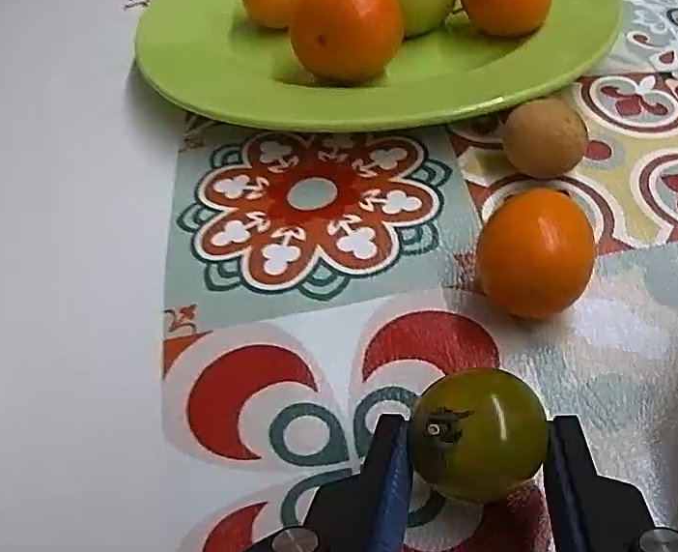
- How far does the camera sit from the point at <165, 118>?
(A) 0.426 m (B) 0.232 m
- B
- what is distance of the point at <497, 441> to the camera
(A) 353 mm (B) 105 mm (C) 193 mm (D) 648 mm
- B
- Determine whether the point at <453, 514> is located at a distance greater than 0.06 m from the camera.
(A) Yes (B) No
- A
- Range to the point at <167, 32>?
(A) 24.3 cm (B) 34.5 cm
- A
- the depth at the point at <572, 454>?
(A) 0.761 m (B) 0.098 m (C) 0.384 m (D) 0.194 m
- B
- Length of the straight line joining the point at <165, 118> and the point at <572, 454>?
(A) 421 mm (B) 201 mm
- B
